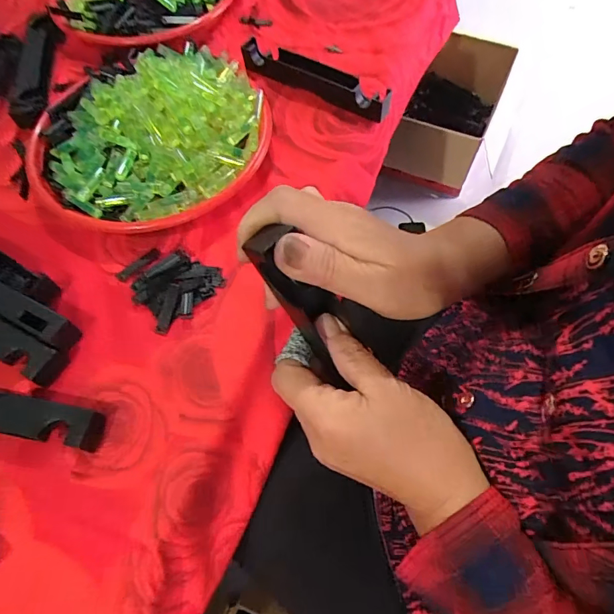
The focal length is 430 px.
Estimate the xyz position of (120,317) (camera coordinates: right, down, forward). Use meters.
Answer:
(-0.170, 0.010, 0.396)

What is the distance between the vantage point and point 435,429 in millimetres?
238

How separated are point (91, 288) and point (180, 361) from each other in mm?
119

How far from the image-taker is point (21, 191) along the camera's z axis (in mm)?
461

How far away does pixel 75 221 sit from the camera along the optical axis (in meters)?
0.43

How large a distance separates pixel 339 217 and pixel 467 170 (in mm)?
933

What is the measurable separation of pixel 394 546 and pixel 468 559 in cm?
12.7

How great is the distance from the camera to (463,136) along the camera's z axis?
3.202 feet

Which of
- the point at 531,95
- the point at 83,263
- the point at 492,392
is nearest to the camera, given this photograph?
the point at 492,392

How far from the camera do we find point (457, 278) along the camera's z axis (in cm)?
26.3

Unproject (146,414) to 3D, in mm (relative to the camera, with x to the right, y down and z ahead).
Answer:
(-133, 88, 358)

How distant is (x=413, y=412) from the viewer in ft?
0.78

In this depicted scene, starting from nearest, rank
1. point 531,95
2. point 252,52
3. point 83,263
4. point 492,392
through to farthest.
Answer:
point 492,392 < point 83,263 < point 252,52 < point 531,95

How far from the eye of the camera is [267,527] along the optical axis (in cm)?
42.3

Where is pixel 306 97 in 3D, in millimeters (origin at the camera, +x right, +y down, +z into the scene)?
(-1, -248, 515)

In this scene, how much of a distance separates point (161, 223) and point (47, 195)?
0.13 m

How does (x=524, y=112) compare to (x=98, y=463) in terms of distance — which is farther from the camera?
(x=524, y=112)

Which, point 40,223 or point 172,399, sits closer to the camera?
point 172,399

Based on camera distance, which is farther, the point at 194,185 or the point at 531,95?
the point at 531,95

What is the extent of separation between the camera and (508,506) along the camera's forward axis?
0.762 ft

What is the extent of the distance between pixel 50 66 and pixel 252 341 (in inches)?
18.90

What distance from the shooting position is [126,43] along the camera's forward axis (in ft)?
1.77

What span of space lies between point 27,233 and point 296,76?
343 millimetres
